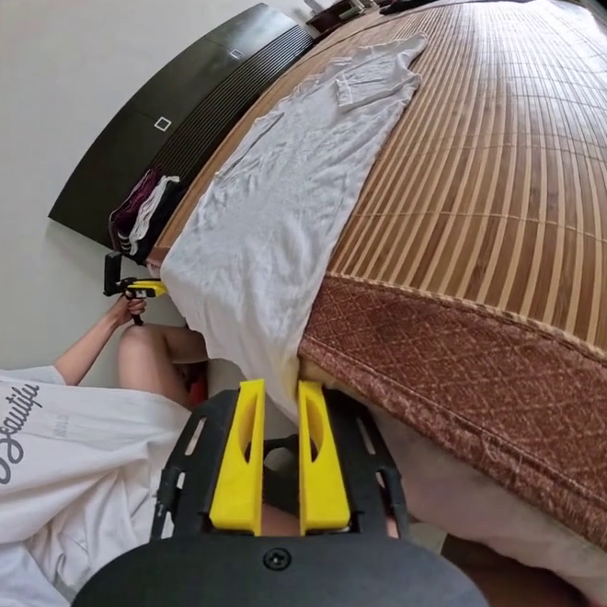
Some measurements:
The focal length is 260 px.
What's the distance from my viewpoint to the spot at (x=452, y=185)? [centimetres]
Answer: 18.7 centimetres
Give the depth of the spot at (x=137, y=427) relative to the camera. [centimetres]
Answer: 39.7 centimetres
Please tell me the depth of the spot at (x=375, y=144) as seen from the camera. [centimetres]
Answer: 28.1 centimetres
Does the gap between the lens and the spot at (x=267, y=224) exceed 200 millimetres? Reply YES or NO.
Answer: YES
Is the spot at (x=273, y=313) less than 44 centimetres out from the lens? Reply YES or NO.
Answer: YES
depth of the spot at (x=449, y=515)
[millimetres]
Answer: 107 millimetres
